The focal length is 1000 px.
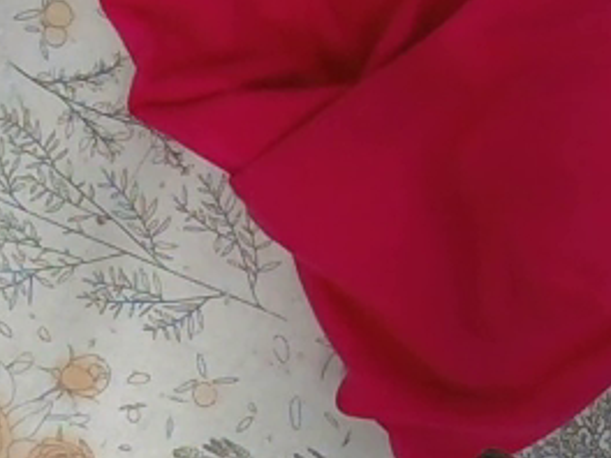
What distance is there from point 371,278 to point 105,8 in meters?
0.131

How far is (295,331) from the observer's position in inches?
14.71

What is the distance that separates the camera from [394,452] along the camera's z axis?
365mm

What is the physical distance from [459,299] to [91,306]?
13.4cm

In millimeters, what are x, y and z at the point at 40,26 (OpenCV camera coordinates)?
(-98, -74, 368)

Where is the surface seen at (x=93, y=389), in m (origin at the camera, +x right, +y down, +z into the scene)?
(-0.081, 0.061, 0.372)

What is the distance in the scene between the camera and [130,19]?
35.2 centimetres

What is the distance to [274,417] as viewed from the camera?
375 millimetres

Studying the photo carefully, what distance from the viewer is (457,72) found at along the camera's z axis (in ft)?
1.141

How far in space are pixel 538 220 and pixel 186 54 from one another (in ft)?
0.431

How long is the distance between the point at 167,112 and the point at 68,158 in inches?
1.79

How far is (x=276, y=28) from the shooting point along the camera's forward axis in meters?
0.359

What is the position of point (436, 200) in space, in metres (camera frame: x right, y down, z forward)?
(0.041, -0.009, 0.340)

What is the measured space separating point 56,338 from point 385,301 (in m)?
0.125

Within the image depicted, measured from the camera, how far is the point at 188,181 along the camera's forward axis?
37.1 centimetres

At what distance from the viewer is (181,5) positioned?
35.5 cm

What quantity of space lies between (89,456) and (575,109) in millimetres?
212

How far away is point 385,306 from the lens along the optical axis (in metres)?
0.343
